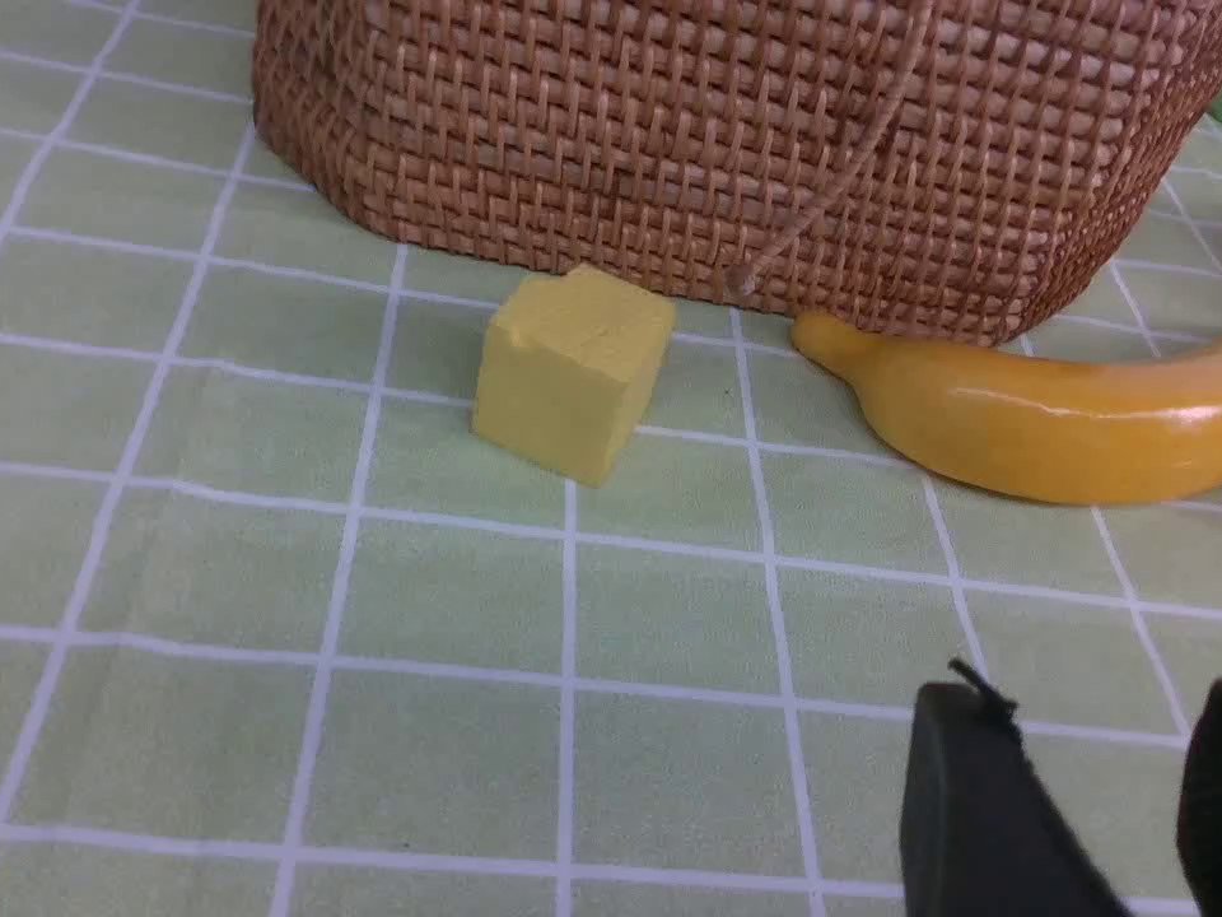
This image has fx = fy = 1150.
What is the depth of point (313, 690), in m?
0.216
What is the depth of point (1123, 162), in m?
0.286
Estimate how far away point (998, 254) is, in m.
0.302
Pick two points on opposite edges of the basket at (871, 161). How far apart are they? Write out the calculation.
True size ≈ 23.5 cm
Opposite edges: (299, 172), (1164, 172)
Apparent size = 1164 − 299 = 865 px
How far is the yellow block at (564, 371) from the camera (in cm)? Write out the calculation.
True size ≈ 4.7 cm
Opposite edges: (528, 459), (606, 273)
Apparent size = √((606 − 528)² + (459 − 273)²) = 202 px
Distance from the camera = focal length × true size / apparent size = 1150 × 4.7 / 202 = 26.8 cm
